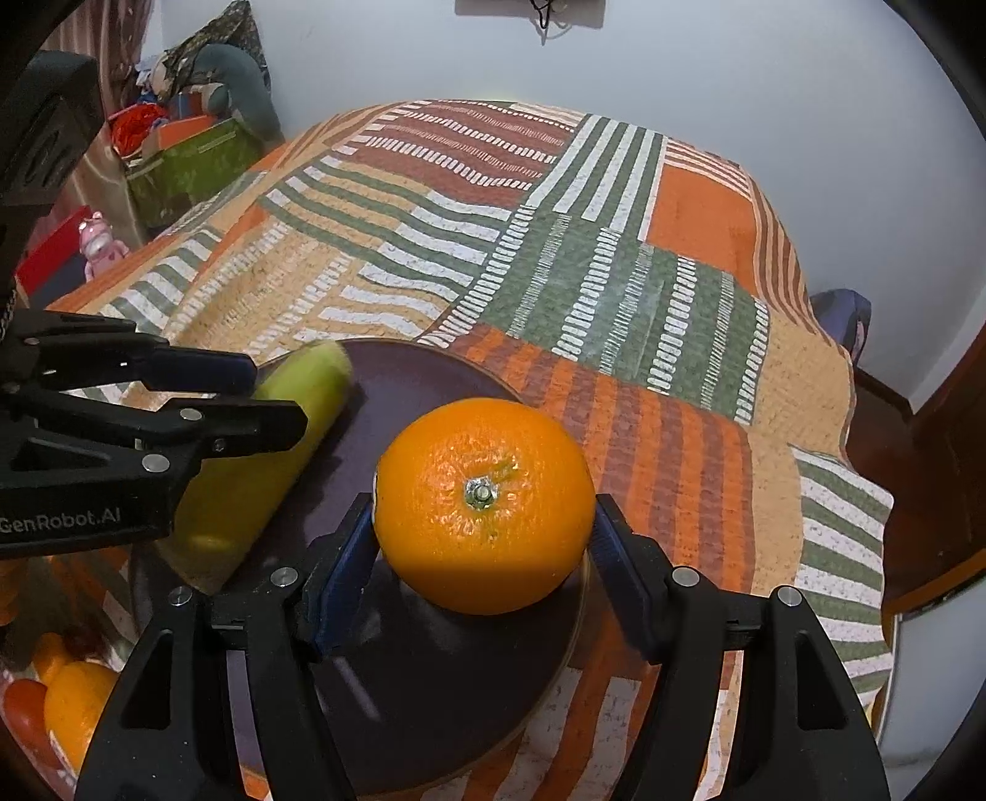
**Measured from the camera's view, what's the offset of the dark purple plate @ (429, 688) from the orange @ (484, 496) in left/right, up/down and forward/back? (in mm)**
Left: 17 millimeters; down: 69 millimeters; forward: 9 millimeters

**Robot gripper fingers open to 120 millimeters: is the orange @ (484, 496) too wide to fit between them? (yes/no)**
No

